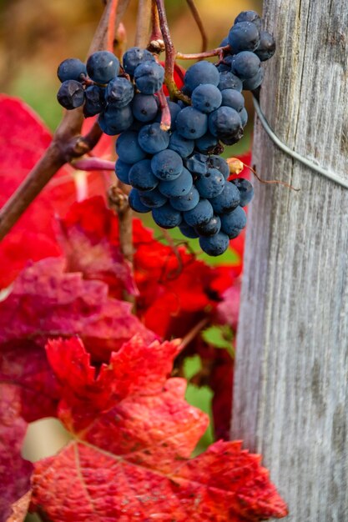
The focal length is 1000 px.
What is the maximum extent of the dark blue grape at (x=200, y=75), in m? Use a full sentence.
Based on the photo, the length of the dark blue grape at (x=200, y=75) is estimated at 0.014 meters.
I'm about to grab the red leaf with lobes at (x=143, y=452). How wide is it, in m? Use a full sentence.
The width across the red leaf with lobes at (x=143, y=452) works out to 0.114 meters.
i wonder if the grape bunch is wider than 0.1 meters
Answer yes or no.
No.
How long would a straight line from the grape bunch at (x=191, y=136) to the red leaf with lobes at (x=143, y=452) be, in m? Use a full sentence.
Measured point to point, the grape bunch at (x=191, y=136) and the red leaf with lobes at (x=143, y=452) are 0.163 meters apart.
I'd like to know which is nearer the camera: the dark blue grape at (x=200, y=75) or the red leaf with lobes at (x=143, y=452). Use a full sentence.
Between the red leaf with lobes at (x=143, y=452) and the dark blue grape at (x=200, y=75), the nearer to the camera turns out to be the dark blue grape.
